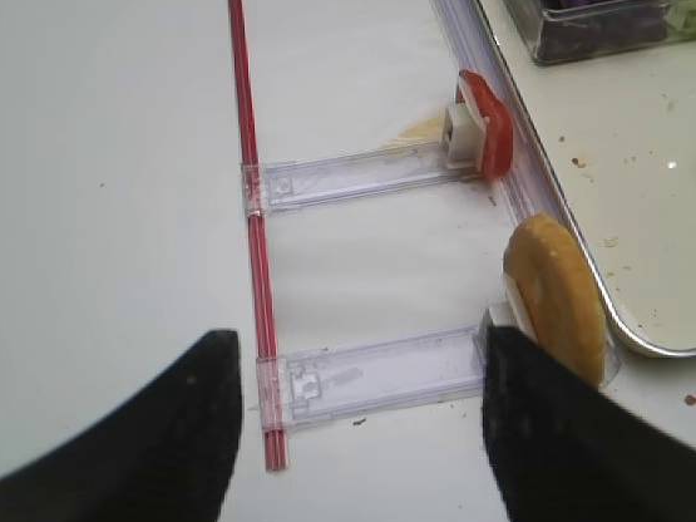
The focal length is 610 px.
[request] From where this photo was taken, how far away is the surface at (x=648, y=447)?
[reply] 75 millimetres
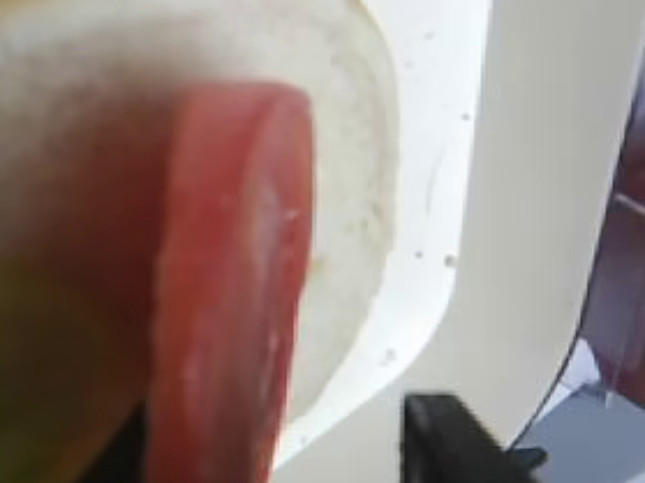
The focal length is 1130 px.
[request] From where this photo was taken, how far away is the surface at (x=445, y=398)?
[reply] 117 millimetres
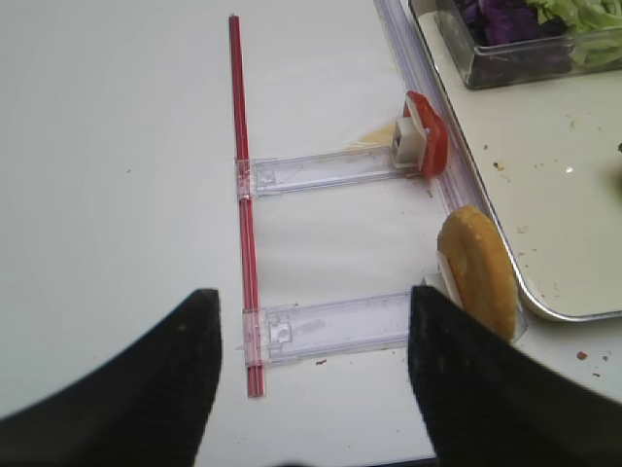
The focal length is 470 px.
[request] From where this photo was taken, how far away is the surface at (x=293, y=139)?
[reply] 429 millimetres
